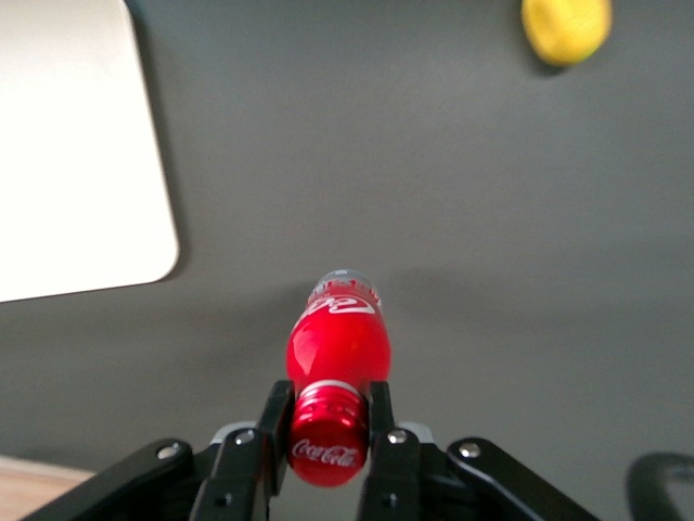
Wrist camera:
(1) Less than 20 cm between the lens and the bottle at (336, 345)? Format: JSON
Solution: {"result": true}
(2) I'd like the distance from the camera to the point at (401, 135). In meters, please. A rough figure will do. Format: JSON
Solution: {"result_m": 0.39}
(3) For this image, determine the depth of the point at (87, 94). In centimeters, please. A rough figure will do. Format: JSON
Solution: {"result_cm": 37}
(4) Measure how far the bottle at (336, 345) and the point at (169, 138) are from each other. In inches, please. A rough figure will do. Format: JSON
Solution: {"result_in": 12}
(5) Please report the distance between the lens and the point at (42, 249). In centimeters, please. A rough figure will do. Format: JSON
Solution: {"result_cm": 39}
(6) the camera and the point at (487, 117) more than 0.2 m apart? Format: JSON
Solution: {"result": true}
